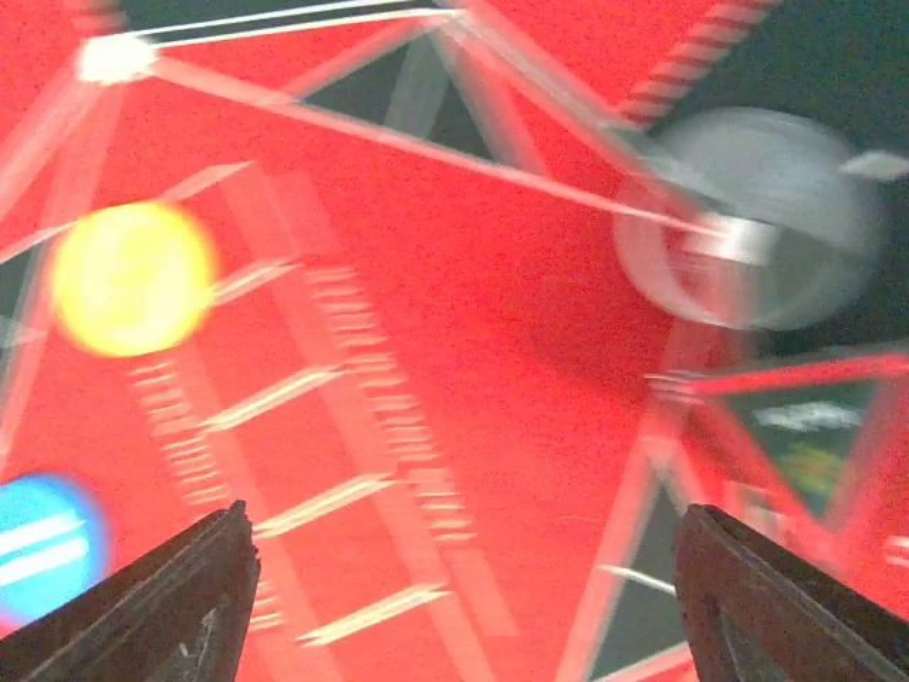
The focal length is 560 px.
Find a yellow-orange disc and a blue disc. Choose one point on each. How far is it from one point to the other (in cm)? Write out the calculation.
Yellow-orange disc: at (134, 266), depth: about 17.8 cm
Blue disc: at (51, 524), depth: about 18.1 cm
Gap in the image plane: about 9.0 cm
Depth gap = 18.1 - 17.8 = 0.3 cm
Straight-line distance = sqrt(gap in the image plane^2 + depth gap^2) = sqrt(9.0^2 + 0.3^2) = 9.0 cm
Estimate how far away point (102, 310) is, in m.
0.18
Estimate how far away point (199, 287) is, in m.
0.18
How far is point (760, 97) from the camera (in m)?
0.16
